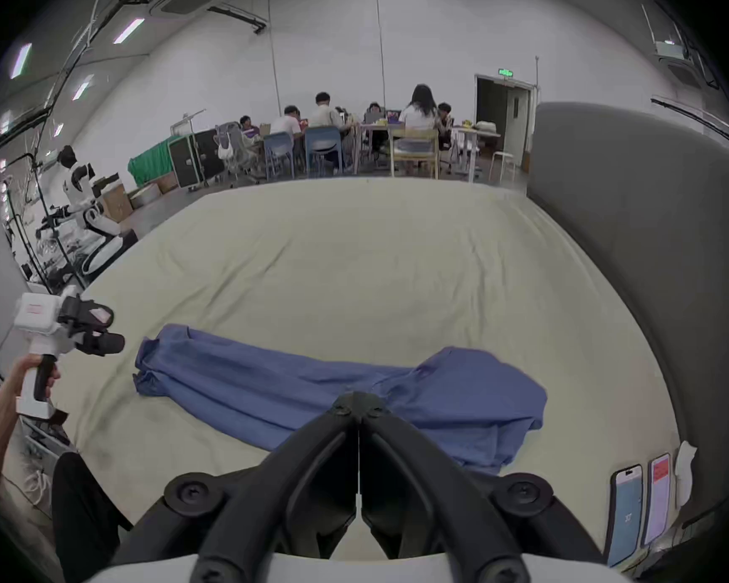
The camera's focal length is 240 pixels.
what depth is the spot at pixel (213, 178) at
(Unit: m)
4.82 m

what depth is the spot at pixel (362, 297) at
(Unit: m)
0.45 m

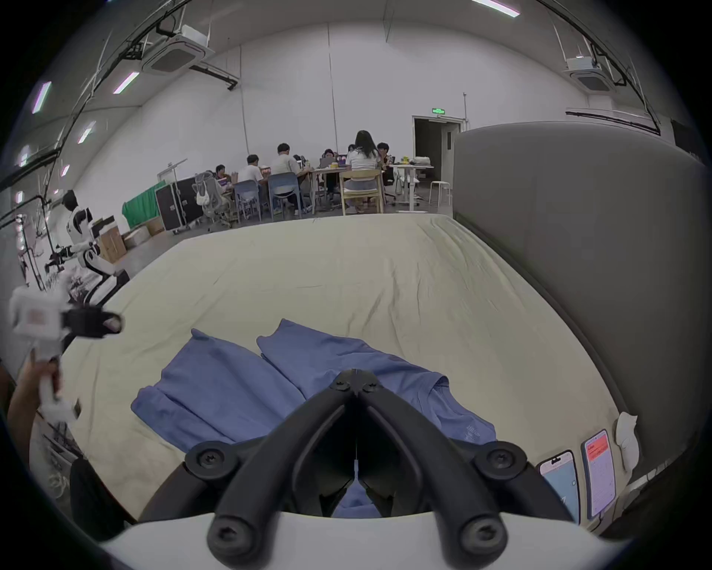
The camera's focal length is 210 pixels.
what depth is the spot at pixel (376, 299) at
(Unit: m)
0.52 m

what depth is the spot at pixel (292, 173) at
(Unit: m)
2.67 m

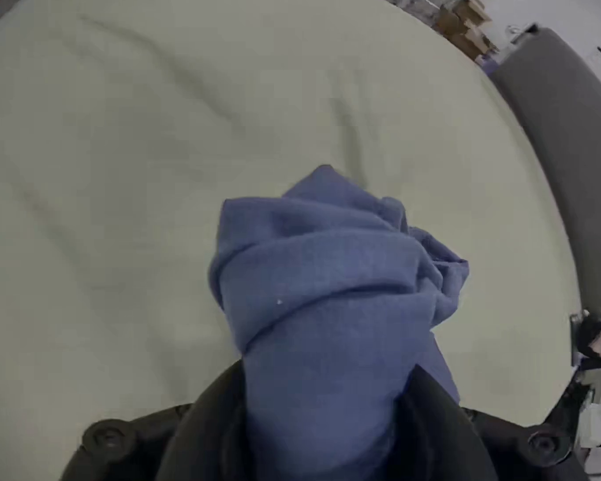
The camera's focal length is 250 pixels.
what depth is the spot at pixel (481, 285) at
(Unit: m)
0.27 m

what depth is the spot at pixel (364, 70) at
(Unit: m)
0.33 m

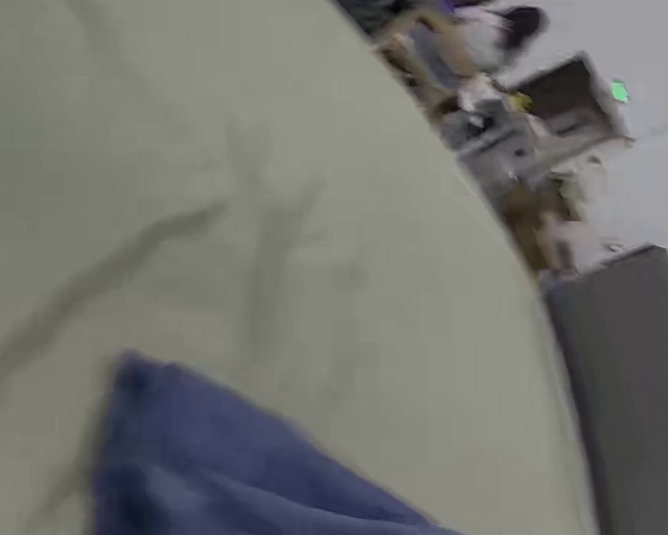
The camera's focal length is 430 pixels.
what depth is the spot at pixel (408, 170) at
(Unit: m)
0.71 m

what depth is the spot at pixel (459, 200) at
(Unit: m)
0.95 m

